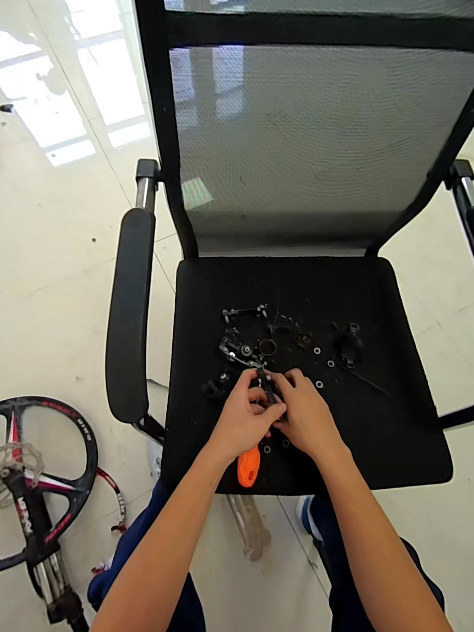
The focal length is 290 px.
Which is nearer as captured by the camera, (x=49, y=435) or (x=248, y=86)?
(x=248, y=86)

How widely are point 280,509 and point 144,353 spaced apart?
735 millimetres

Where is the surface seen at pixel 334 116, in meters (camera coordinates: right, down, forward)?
(0.159, -0.325, 0.472)

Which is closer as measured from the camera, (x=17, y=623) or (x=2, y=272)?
(x=17, y=623)

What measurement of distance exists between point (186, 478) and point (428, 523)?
0.88m

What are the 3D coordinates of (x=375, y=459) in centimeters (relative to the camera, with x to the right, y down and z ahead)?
(22.9, 23.9, 48.1)

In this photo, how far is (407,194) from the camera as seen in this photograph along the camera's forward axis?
1.633 feet

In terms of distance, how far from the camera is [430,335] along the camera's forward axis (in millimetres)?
1024

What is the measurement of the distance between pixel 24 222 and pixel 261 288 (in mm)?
1116

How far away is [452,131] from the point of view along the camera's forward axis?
0.41m

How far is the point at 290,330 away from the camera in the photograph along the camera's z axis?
553 millimetres

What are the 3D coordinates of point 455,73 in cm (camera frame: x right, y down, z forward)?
(27.9, -30.9, 37.0)

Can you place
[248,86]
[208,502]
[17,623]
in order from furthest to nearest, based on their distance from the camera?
[17,623]
[248,86]
[208,502]

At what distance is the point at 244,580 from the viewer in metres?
0.75

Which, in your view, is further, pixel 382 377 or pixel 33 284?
pixel 33 284

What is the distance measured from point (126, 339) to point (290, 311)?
338 millimetres

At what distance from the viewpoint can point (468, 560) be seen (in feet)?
2.60

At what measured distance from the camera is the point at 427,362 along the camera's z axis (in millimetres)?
1018

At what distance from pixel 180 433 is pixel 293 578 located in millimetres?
615

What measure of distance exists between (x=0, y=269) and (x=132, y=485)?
950mm

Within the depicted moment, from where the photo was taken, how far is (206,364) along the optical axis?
52.3cm

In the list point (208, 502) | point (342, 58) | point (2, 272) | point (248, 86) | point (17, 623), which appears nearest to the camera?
point (208, 502)

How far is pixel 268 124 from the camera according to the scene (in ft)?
1.66
